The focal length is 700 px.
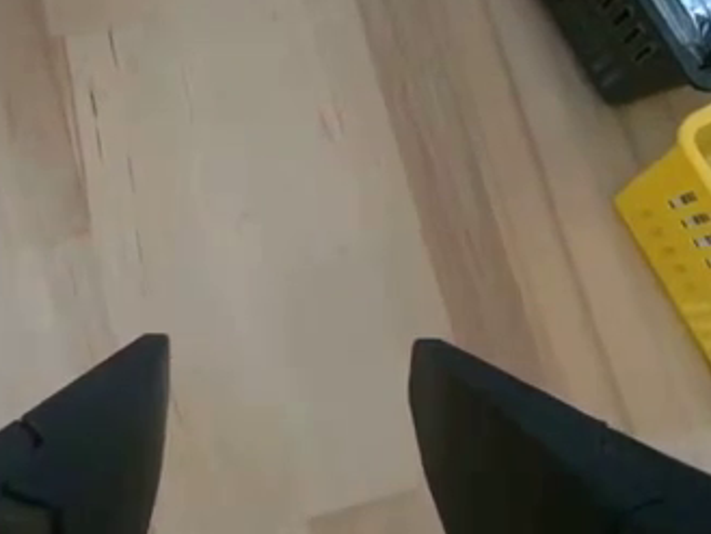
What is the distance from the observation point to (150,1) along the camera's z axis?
240 millimetres

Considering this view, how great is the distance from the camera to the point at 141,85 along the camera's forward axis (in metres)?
0.234

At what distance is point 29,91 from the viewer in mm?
223

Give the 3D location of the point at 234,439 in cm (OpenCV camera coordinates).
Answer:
(-3.9, 5.5, 22.1)

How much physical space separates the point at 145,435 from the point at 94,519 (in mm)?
20

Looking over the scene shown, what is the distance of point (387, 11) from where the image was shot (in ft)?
0.867

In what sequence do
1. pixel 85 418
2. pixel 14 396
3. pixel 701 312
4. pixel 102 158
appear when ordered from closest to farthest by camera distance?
pixel 85 418 < pixel 14 396 < pixel 102 158 < pixel 701 312

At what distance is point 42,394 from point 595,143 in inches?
8.44

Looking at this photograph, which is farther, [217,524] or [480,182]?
[480,182]

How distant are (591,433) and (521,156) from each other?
19.9cm

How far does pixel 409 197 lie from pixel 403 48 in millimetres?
57

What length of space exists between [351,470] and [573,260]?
109mm

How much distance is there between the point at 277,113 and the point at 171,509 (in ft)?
0.445

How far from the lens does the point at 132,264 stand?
0.222 meters

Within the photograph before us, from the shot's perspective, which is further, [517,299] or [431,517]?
[517,299]

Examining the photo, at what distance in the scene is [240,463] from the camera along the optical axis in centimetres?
22.0

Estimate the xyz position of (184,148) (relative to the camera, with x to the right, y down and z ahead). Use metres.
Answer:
(-0.058, -0.041, 0.234)

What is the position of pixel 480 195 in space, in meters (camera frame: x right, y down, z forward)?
(0.043, -0.025, 0.260)

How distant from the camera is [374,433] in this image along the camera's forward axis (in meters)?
0.233

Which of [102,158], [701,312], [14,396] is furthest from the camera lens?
[701,312]

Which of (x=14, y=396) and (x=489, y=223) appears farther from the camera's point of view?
(x=489, y=223)

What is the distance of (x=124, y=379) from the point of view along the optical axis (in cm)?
8.3

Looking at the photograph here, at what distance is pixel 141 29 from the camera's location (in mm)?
238
